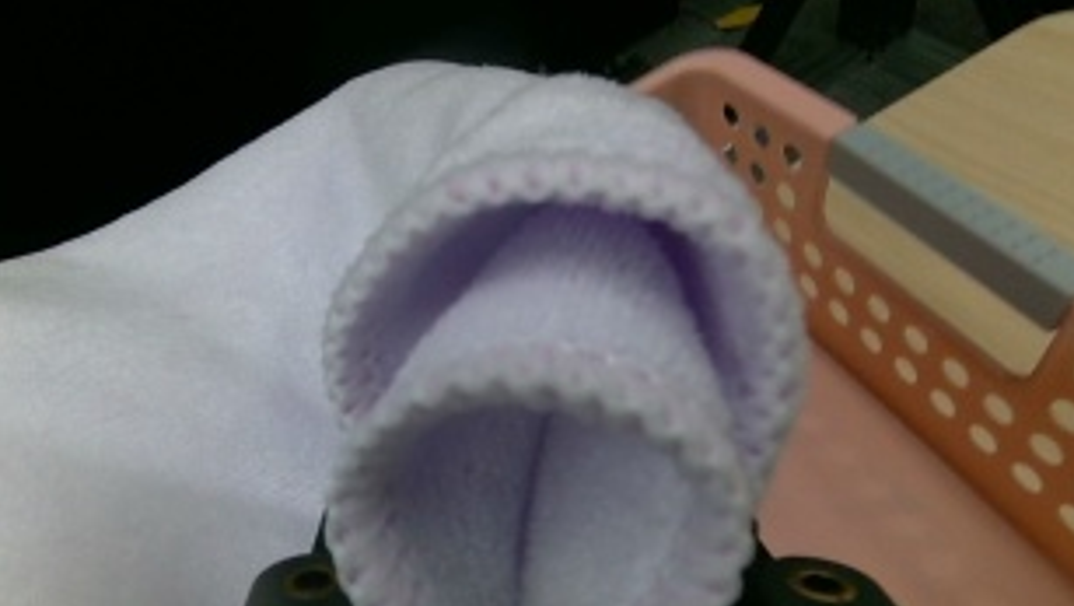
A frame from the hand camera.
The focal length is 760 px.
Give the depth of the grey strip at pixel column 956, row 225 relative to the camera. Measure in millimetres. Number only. 191
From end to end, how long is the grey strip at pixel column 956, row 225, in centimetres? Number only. 7.6
